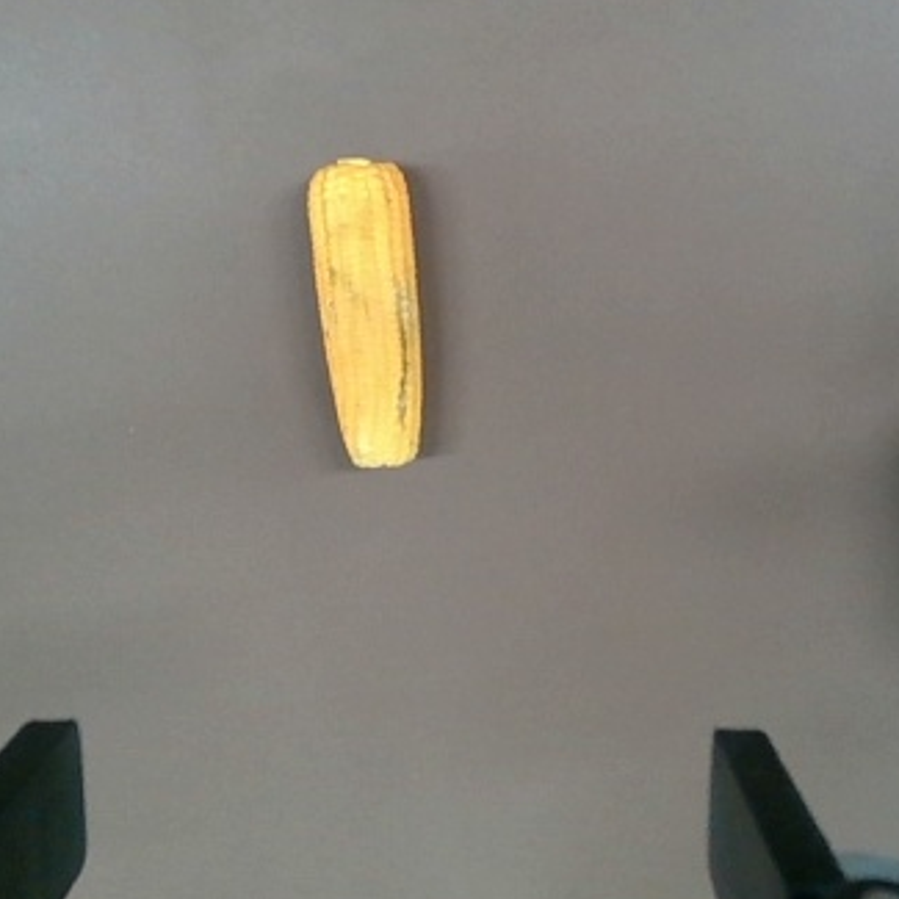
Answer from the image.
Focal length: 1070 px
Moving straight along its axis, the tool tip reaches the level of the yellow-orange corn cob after 15 inches.
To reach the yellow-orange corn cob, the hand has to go left.
